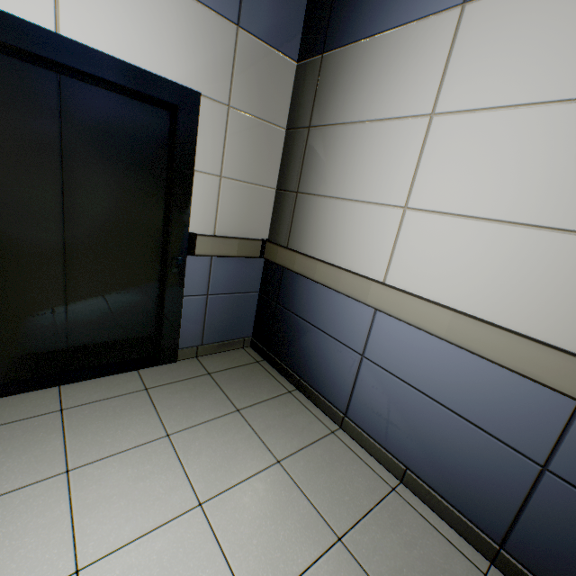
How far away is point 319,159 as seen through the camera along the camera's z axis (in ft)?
7.29

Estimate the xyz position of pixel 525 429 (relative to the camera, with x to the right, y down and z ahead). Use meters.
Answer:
(1.09, 0.65, 1.32)

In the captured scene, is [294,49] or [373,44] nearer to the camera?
[373,44]

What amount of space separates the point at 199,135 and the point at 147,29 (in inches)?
23.9

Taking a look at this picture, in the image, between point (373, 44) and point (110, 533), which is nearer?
point (110, 533)

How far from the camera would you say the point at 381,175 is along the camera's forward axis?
1.83 m

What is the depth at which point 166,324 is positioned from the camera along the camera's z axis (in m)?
2.38

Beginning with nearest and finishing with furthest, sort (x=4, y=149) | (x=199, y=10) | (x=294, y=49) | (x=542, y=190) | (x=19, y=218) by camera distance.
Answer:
1. (x=542, y=190)
2. (x=4, y=149)
3. (x=19, y=218)
4. (x=199, y=10)
5. (x=294, y=49)

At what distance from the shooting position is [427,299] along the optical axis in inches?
62.6

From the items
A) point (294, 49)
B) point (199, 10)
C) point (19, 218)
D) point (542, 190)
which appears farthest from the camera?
point (294, 49)

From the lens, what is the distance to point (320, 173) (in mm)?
2213

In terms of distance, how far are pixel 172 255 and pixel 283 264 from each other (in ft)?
2.96

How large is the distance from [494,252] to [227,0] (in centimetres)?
230

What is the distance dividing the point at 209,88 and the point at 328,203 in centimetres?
116

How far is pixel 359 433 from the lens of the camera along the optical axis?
79.3 inches

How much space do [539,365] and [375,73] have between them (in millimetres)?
1869

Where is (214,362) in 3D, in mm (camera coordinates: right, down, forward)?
(-678, 686, 2660)

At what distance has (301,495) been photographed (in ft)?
5.21

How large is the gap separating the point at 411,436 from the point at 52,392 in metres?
2.36

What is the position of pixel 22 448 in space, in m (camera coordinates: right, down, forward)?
(-1.43, 0.86, 1.55)

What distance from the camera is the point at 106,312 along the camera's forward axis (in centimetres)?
220

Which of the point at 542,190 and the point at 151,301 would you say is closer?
the point at 542,190

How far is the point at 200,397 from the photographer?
2.18m
